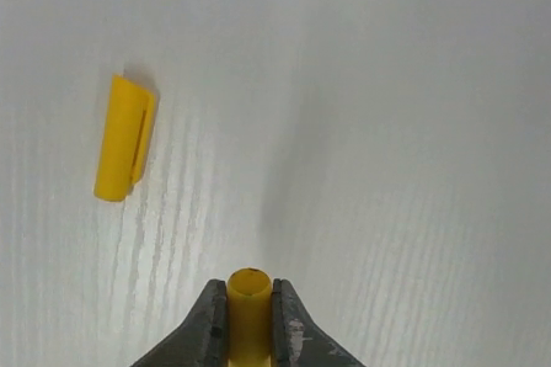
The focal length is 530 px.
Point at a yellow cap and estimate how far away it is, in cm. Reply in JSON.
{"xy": [132, 100], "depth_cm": 17.4}
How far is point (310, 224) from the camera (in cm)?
18.9
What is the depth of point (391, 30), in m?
0.172
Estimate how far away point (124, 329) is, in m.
0.203
